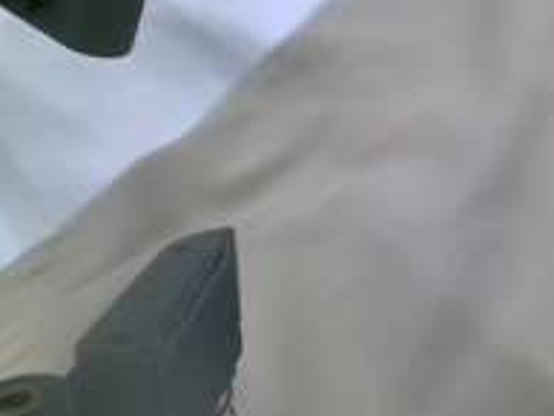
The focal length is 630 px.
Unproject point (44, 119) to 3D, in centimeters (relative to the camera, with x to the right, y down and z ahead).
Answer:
(-8.7, -3.4, 25.5)

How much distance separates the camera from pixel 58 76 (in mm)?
268

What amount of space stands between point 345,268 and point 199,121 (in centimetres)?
8.5

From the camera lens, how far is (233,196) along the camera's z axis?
20.3 cm

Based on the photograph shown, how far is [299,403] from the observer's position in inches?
6.28

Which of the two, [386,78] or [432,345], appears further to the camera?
[386,78]

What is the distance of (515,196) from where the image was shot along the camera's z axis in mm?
174

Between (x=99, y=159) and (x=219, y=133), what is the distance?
45 mm

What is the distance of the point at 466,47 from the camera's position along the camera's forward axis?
0.211m

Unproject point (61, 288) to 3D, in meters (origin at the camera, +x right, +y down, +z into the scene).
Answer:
(-0.066, 0.025, 0.207)

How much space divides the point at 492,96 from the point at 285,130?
0.227ft

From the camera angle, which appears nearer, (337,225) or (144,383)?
(144,383)

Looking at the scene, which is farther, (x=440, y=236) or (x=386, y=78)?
(x=386, y=78)

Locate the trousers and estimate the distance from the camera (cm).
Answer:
(486, 173), 18.1 cm

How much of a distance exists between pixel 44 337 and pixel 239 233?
2.60 inches

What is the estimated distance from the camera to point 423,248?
173mm

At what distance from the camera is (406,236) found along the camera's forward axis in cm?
17.6

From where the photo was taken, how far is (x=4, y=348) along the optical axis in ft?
0.658
